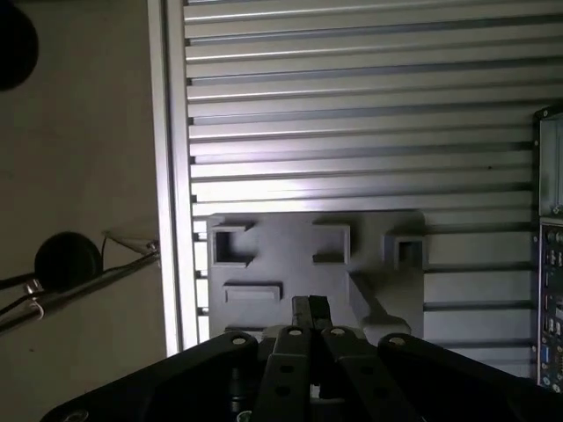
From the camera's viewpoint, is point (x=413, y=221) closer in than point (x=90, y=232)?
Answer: Yes
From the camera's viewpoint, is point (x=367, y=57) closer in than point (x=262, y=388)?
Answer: No
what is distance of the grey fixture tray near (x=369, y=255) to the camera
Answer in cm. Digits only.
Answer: 35
